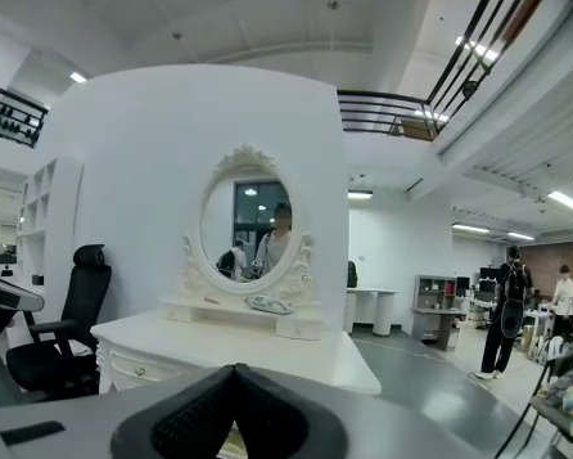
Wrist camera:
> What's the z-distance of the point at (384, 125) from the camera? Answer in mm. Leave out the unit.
2812
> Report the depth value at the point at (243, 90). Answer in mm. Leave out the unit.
1028
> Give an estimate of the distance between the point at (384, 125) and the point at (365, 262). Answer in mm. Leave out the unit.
2201
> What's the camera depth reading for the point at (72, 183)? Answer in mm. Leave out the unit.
1008
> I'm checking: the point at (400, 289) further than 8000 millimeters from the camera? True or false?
false
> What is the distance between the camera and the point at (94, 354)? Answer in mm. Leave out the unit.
610
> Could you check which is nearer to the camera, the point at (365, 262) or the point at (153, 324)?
point at (153, 324)
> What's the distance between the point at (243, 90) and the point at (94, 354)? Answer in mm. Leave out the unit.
1775
